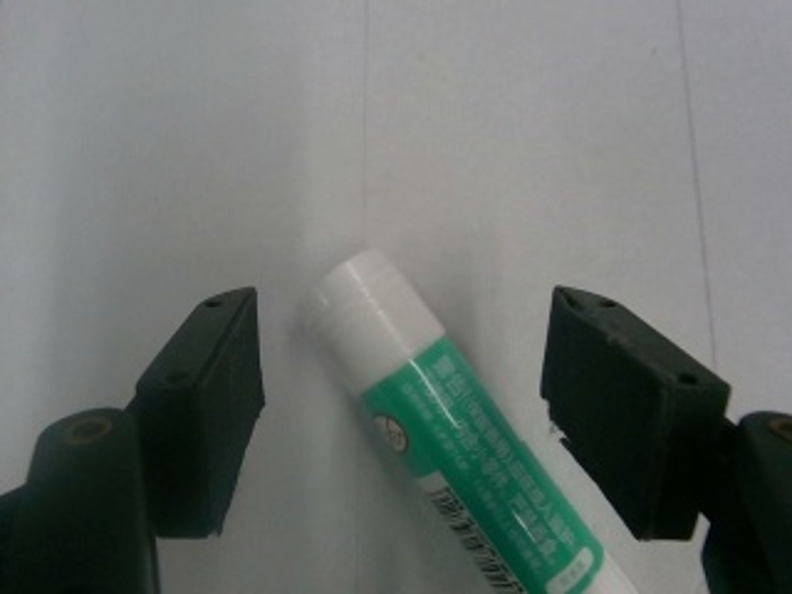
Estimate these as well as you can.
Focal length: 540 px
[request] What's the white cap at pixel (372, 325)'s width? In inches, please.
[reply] ~0.9 in.
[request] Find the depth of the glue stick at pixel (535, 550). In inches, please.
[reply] ~4.1 in.
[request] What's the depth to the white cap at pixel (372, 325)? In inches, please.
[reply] ~4.4 in.
